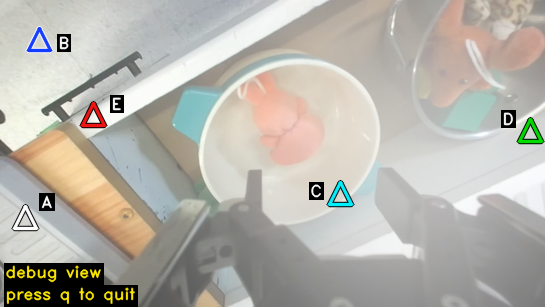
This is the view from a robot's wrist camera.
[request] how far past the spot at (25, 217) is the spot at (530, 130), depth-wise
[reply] about 2.7 inches
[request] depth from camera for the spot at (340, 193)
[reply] about 9.5 inches
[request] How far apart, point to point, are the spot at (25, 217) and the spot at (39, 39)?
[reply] about 25.7 inches
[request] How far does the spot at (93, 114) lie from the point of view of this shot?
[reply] about 6.8 inches
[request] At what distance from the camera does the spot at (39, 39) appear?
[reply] about 25.3 inches
